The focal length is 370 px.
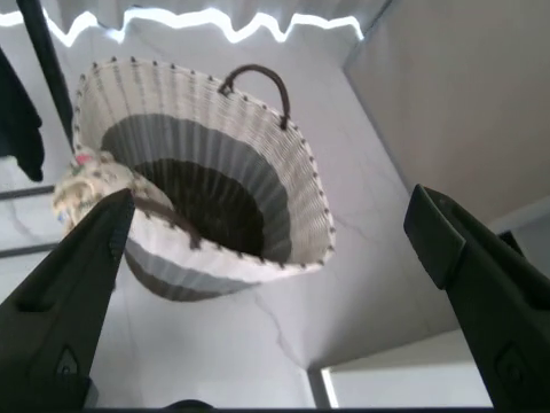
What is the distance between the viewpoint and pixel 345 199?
4.020 ft

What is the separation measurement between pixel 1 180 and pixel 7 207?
0.263 ft

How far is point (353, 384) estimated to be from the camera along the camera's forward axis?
785 mm

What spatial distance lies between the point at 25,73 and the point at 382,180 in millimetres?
1179

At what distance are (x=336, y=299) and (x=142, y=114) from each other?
2.342 ft

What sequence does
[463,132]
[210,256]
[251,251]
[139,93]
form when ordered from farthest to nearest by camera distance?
[463,132] > [251,251] > [139,93] > [210,256]

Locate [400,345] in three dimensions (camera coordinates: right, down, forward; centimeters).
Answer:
(35.4, 39.6, 109.0)

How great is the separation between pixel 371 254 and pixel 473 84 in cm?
55.6

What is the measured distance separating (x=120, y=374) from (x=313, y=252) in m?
0.55

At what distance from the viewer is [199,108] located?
0.77 meters

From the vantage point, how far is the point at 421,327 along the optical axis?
3.708 ft

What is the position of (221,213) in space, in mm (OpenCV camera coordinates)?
(-144, 19, 987)

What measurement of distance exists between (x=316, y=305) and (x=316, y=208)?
18.33 inches

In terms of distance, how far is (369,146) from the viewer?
4.419 ft

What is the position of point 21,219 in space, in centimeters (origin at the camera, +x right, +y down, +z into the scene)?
(-64.3, 3.3, 88.5)

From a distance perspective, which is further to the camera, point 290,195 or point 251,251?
point 251,251

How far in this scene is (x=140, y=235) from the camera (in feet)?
1.95

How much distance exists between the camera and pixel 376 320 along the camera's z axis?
3.582 ft

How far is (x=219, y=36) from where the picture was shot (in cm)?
134.3

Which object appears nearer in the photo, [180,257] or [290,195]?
[180,257]

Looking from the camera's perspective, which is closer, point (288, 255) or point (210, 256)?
point (210, 256)

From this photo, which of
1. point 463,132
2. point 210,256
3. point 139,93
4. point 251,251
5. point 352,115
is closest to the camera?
point 210,256

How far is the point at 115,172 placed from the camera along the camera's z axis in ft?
1.59
